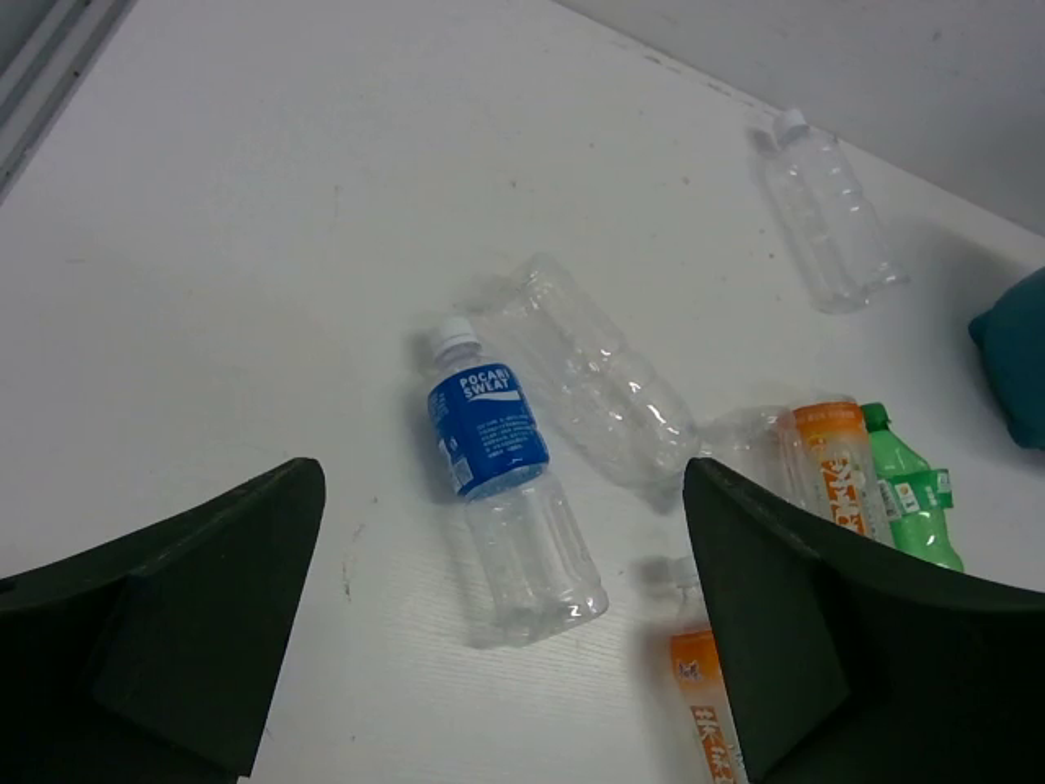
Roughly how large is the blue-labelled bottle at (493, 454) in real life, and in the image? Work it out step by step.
True size ≈ 21.3 cm
Edge pixels: (444, 321), (560, 632)
Apparent size = √((560 − 444)² + (632 − 321)²) = 332 px
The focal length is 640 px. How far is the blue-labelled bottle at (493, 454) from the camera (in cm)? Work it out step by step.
Distance from the camera = focal length × true size ÷ apparent size = 640 × 21.3 ÷ 332 = 41.1 cm
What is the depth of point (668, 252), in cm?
55.2
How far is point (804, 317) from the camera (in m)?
0.58
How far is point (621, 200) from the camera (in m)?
0.55
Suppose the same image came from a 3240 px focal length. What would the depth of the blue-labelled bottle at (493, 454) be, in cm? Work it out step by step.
Distance from the camera = focal length × true size ÷ apparent size = 3240 × 21.3 ÷ 332 = 207.9 cm
